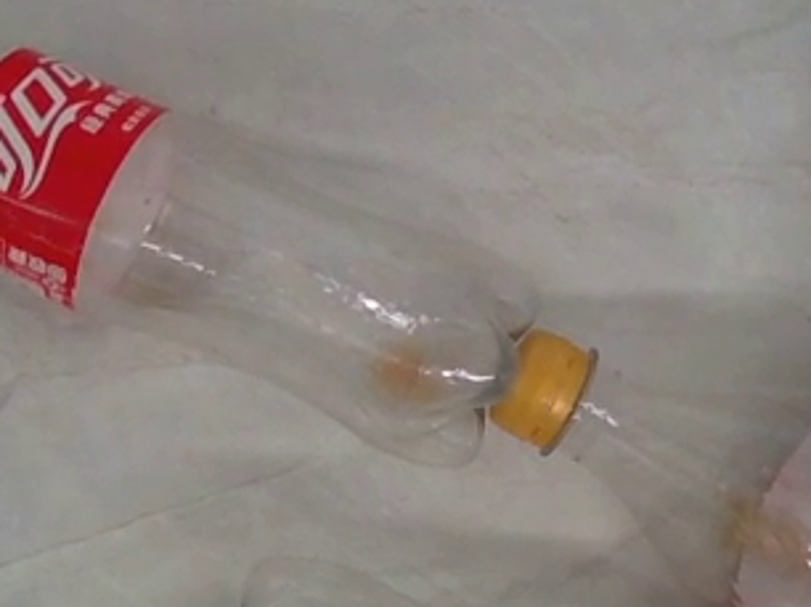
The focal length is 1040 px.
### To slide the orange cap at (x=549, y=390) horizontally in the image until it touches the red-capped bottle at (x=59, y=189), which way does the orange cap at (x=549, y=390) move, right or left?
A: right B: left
B

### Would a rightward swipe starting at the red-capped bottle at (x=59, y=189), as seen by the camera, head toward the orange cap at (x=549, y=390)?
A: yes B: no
A

